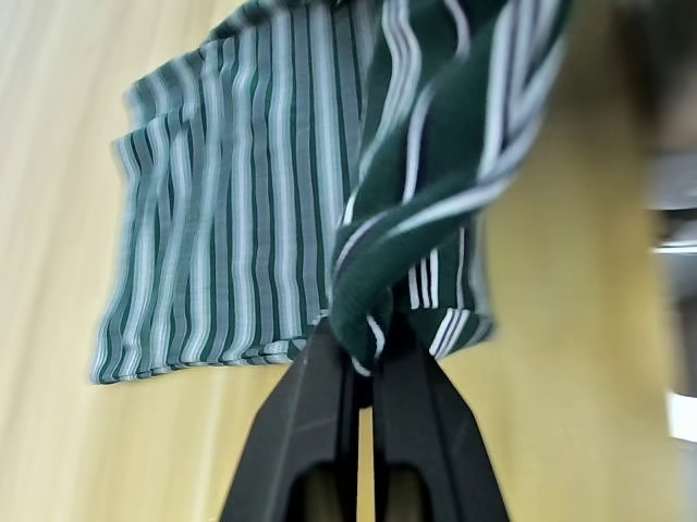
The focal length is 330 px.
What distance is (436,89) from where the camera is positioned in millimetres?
75

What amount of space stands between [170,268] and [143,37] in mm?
297

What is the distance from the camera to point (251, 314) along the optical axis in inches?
8.83

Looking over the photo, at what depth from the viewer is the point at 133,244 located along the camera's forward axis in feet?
0.950

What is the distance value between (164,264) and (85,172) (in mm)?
189

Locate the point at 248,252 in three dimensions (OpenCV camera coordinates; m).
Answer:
(-0.077, -0.021, 0.239)

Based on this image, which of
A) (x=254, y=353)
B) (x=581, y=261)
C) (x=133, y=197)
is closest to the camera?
(x=581, y=261)

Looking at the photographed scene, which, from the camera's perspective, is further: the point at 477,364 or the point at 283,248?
the point at 283,248

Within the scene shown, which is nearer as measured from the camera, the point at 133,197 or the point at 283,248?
the point at 283,248

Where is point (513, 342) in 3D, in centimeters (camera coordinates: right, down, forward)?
(7.6, 2.8, 15.7)

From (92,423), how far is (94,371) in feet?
0.133

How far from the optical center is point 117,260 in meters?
0.295

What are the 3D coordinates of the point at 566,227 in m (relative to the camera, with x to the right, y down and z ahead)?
(0.104, -0.027, 0.161)

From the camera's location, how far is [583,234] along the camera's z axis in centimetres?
15.8

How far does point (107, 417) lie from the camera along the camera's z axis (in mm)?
252

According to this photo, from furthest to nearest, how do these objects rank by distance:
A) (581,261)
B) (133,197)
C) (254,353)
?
(133,197)
(254,353)
(581,261)

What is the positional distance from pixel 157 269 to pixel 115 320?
58 millimetres

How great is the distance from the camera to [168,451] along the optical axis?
0.224m

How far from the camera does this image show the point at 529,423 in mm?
148

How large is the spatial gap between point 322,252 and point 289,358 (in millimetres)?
70

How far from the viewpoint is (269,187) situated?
245 millimetres

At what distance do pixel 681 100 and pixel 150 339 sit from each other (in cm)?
35.3
